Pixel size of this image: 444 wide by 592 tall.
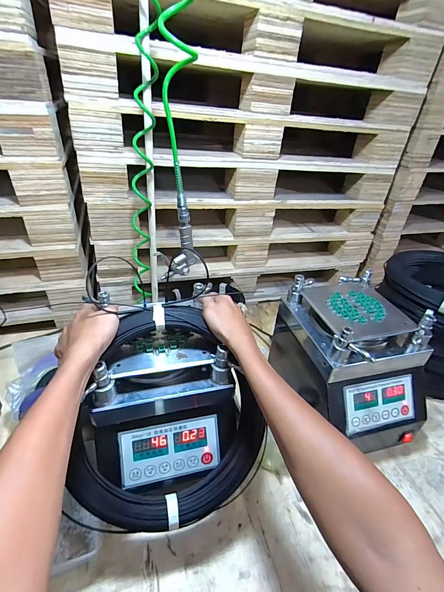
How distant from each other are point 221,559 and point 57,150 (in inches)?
36.79

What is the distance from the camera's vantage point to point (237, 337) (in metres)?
0.418

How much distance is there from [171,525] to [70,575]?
19.4cm

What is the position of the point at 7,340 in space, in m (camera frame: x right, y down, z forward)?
(-0.609, 0.126, 0.856)

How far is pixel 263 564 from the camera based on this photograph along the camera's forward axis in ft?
1.574

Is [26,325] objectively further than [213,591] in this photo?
Yes

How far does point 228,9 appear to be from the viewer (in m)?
0.840

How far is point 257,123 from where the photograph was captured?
844 millimetres

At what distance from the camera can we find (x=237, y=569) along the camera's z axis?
473 millimetres

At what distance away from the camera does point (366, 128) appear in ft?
3.115

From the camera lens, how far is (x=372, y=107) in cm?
95.6

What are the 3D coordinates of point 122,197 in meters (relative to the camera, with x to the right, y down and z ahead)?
(-0.283, -0.279, 0.853)

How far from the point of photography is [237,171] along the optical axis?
35.58 inches

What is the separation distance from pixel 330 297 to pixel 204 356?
31.4 cm

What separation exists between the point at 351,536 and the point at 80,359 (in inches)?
12.34

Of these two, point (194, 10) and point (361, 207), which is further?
point (361, 207)

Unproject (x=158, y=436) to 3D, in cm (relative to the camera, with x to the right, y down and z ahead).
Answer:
(-9.9, 21.9, 46.9)

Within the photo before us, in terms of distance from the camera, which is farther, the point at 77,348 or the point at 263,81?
the point at 263,81

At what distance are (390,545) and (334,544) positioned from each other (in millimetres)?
49

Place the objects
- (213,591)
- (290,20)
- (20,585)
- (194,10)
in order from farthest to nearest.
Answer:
(194,10) → (290,20) → (213,591) → (20,585)

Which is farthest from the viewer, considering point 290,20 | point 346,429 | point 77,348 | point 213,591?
point 290,20

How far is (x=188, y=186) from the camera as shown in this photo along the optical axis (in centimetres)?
118.2

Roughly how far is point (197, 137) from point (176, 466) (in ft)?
3.709
